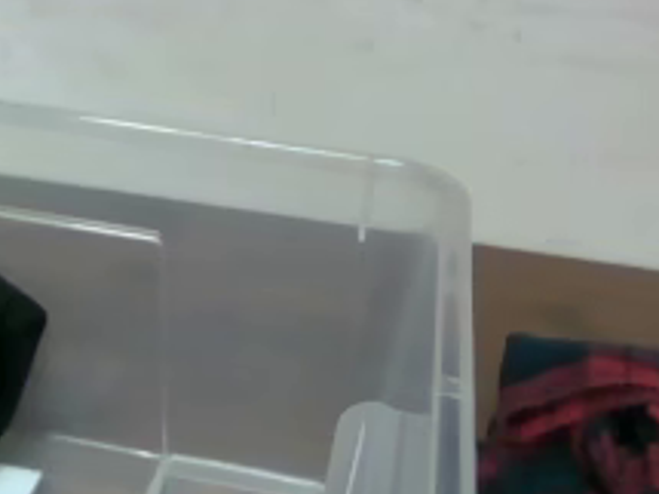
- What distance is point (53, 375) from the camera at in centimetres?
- ~37.0 cm
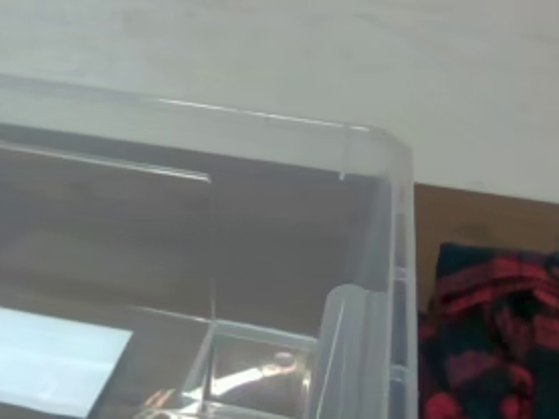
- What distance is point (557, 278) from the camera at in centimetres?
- ~37.4 cm
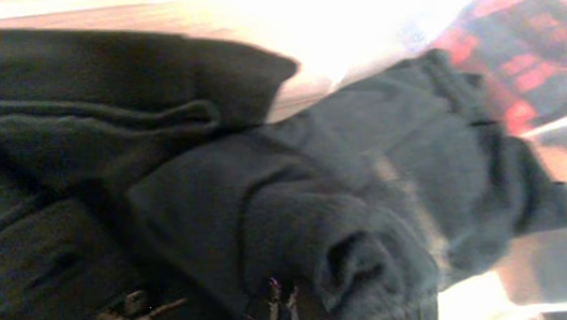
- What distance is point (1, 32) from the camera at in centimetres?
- ~9.6 cm
